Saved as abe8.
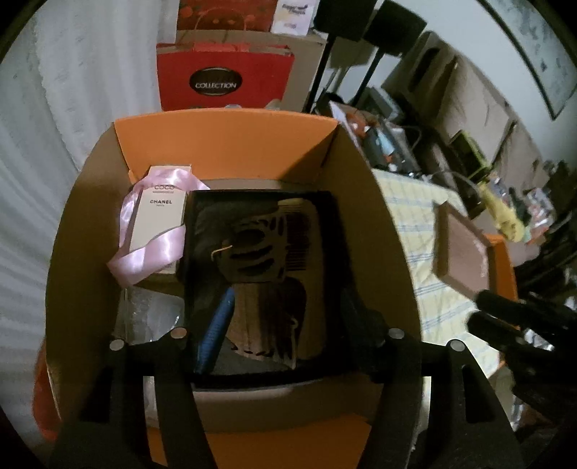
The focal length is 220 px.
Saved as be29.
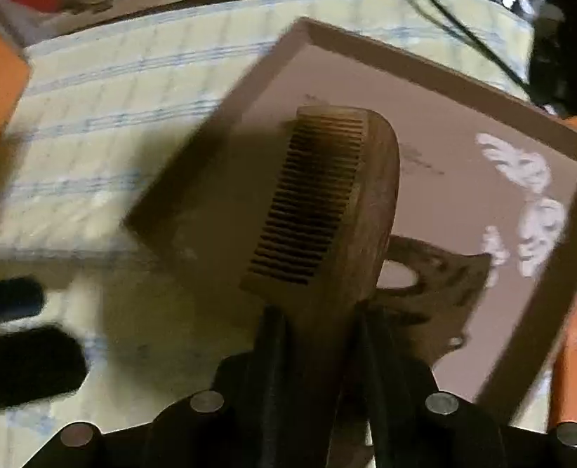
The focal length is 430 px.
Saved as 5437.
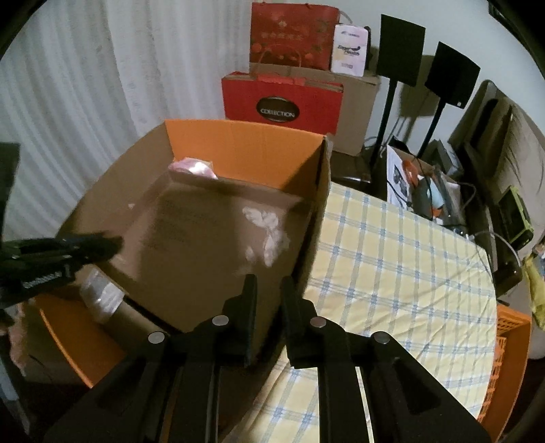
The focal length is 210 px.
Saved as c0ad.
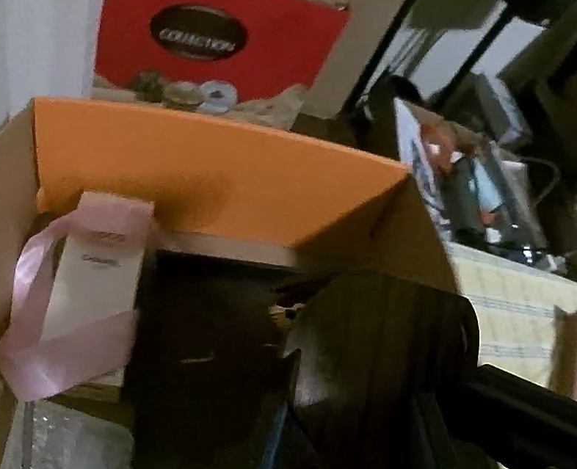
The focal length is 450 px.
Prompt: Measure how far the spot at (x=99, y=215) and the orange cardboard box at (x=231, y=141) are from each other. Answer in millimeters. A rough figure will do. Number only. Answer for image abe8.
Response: 148

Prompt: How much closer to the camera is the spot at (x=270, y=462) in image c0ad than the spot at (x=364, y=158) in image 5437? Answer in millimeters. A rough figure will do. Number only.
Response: 530

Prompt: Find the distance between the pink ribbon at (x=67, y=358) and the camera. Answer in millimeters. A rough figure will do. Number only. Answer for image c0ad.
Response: 200

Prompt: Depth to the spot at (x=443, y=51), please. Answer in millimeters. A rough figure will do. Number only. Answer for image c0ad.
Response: 1031

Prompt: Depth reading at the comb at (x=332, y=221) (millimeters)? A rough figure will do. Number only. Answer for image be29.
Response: 138

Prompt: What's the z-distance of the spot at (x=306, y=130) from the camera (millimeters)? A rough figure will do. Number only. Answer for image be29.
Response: 159

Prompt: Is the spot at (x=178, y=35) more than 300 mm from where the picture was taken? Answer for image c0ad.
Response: Yes

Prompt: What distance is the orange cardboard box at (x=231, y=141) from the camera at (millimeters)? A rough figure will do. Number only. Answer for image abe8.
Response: 204

